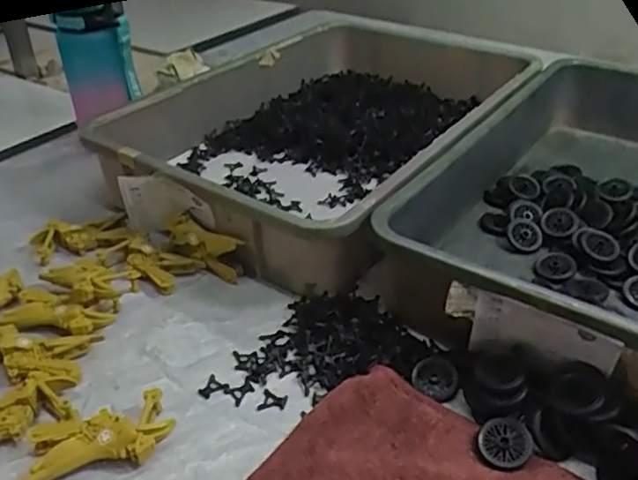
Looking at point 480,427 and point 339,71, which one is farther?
point 339,71

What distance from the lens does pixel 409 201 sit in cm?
57.6

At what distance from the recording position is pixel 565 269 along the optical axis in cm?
61.0

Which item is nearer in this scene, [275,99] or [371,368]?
[371,368]

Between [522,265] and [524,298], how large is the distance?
0.190 m

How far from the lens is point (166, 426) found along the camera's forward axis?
46.7 cm

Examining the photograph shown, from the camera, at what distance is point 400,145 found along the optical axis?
82.3cm

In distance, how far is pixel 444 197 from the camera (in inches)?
25.48

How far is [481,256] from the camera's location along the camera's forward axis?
2.126 feet

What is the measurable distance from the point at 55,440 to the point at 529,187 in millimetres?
538

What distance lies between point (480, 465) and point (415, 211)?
0.245m

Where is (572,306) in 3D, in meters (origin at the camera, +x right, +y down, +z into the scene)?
(0.177, 0.046, 0.437)

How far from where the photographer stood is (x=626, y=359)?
44.3 centimetres

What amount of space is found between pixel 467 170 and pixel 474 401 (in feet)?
0.909

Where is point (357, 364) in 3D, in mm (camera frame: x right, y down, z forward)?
(31, 102, 512)

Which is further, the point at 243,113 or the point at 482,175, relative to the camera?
the point at 243,113

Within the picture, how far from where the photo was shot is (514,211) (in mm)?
667

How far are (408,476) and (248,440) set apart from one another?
12.2 centimetres

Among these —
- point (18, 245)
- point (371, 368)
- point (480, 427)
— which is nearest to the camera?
point (480, 427)

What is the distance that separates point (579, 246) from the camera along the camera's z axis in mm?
627

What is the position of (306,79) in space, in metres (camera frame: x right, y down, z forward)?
(-0.020, -0.248, 0.971)

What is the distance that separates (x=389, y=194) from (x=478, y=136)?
15.9 cm

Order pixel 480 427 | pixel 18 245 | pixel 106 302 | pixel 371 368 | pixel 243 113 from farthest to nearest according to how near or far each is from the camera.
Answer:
pixel 243 113 > pixel 18 245 > pixel 106 302 > pixel 371 368 > pixel 480 427
